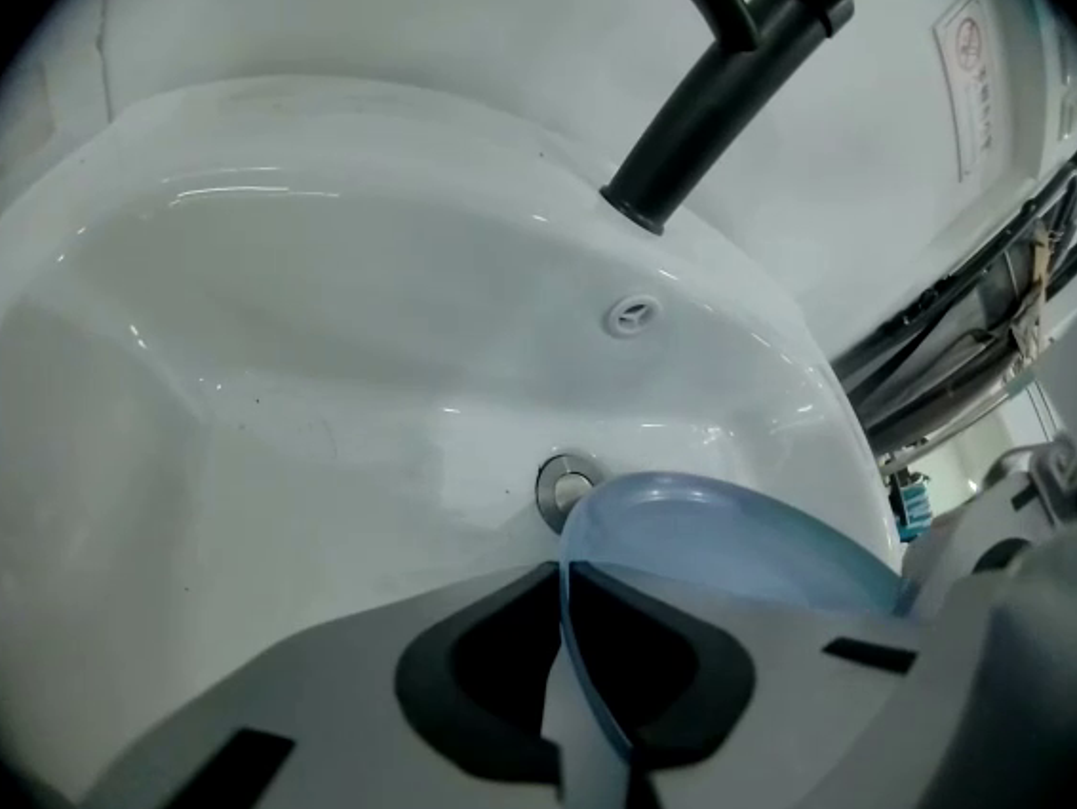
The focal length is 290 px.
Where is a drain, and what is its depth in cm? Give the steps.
Pixel: (564, 478)
Edges: (540, 511), (584, 458)
Apparent size = √((584 − 540)² + (511 − 458)²) = 69 px
Real size ≈ 4.9 cm
Depth = focal length × real size / apparent size = 290 × 4.9 / 69 = 20.6 cm
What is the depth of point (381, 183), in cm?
7.9
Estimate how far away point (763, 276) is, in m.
0.265
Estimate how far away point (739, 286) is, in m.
0.201
